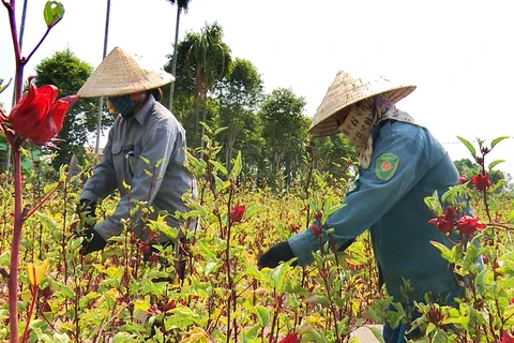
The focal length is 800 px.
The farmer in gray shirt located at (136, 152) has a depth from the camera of 12 ft.
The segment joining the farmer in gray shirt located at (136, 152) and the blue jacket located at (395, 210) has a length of 4 ft.
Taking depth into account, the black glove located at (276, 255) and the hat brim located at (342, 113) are 2 ft apart.
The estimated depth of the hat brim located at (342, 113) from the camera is 10 ft.
